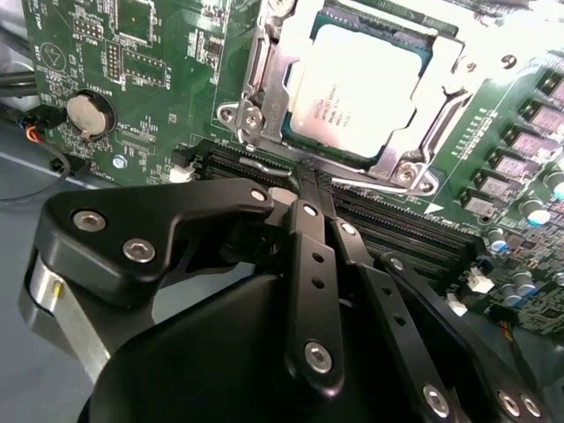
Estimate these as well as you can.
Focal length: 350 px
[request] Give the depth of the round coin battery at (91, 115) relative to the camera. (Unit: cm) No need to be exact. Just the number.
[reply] 16
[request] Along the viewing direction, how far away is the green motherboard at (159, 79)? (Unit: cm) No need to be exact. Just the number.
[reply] 15
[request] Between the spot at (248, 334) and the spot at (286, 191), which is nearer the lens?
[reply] spot at (248, 334)
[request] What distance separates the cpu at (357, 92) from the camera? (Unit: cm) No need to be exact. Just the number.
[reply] 13
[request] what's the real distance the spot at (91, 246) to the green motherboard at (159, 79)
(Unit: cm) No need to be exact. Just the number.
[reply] 11
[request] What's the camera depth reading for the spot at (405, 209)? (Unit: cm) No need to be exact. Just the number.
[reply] 16
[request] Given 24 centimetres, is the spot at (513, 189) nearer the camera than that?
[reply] Yes
